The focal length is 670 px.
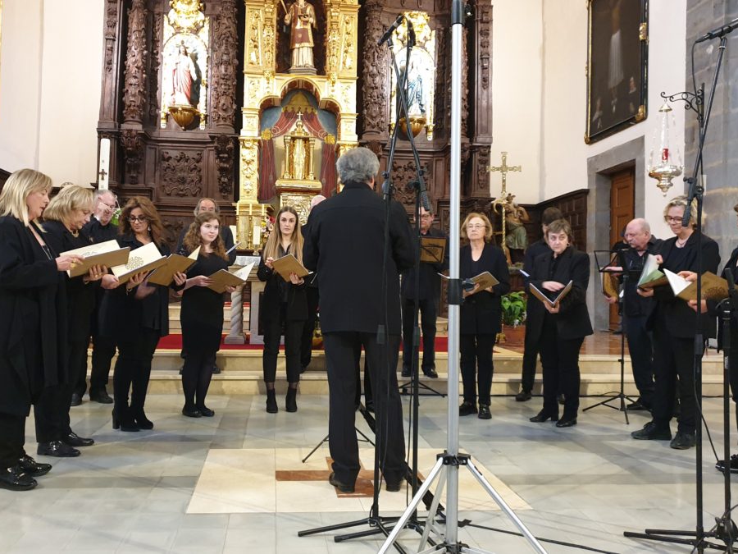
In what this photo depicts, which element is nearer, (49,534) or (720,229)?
(49,534)

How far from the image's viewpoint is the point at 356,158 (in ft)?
10.9

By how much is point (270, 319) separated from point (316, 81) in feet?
26.4

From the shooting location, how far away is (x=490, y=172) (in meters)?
12.7

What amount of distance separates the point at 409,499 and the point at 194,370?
2264 millimetres

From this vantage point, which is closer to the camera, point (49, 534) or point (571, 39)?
point (49, 534)

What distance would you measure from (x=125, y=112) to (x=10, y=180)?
9063 mm

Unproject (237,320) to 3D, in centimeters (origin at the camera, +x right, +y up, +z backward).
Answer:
(-147, -49, -747)

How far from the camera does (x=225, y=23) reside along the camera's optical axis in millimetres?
12061

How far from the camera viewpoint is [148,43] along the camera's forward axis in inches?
475

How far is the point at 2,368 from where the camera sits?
124 inches

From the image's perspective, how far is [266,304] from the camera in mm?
5236

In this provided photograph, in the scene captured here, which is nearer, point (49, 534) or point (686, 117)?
point (49, 534)

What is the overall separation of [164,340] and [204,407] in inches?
116

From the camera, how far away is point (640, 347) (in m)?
5.53

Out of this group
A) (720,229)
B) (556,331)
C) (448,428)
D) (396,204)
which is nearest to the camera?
(448,428)

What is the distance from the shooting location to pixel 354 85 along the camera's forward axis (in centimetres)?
1233

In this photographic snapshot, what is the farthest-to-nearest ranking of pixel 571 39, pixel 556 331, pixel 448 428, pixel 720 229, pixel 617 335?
pixel 571 39, pixel 617 335, pixel 720 229, pixel 556 331, pixel 448 428

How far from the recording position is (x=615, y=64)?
34.4 ft

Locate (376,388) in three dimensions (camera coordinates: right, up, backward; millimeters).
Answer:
(35, -514, -3111)

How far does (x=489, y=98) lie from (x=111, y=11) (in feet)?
22.8

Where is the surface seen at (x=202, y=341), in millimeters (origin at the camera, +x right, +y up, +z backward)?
(-1202, -463, -4834)

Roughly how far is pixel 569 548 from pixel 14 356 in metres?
2.63
